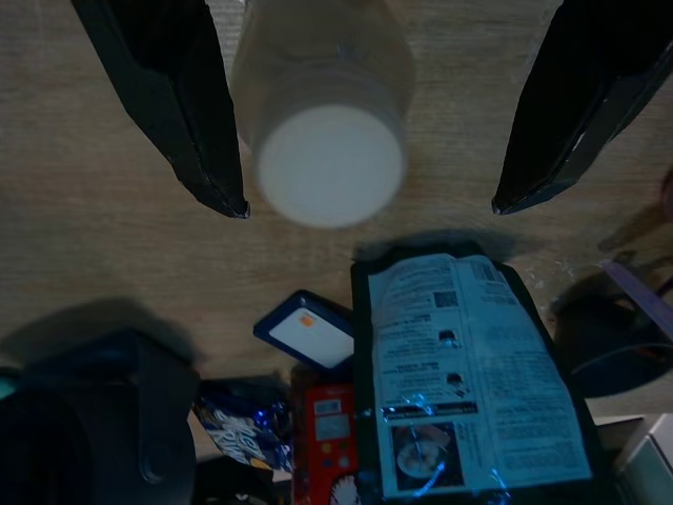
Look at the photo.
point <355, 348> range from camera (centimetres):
27.7
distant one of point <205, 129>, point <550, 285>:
point <550, 285>
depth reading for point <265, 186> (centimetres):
8.0
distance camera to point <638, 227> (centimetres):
32.0
